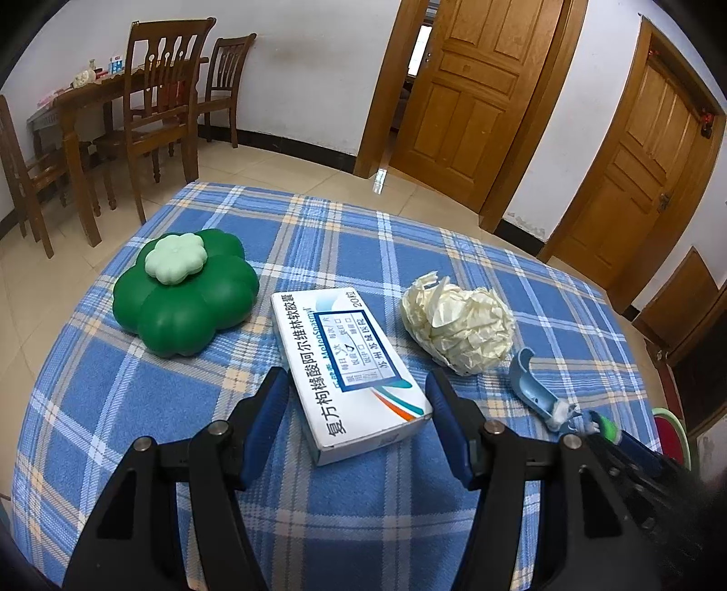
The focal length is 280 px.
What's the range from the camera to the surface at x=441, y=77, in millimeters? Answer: 1345 mm
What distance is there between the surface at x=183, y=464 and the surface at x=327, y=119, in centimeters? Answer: 186.7 cm
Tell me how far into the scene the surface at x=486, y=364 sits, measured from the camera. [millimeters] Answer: 133 mm
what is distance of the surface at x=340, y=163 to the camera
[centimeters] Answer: 167.7 cm
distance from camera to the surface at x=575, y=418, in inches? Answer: 5.9 in
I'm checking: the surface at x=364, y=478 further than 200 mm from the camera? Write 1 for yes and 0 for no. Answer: 0
